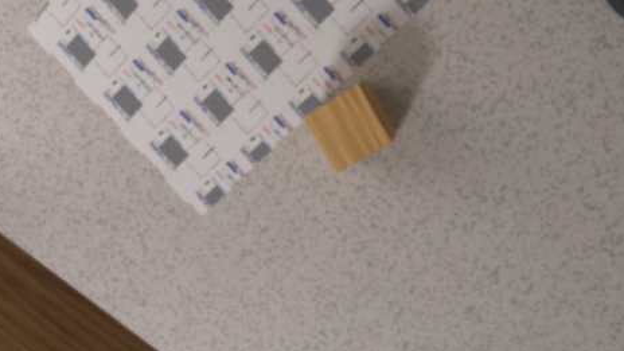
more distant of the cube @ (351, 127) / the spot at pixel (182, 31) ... The spot at pixel (182, 31).
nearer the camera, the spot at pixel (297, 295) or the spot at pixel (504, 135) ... The spot at pixel (504, 135).
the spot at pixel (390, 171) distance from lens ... 422 millimeters.
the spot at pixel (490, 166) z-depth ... 405 millimeters.
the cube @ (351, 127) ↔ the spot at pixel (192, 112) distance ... 143 millimeters.
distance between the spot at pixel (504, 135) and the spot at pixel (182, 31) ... 258 millimeters.
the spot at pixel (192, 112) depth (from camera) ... 447 millimeters.
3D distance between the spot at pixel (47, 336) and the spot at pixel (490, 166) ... 634 millimeters.
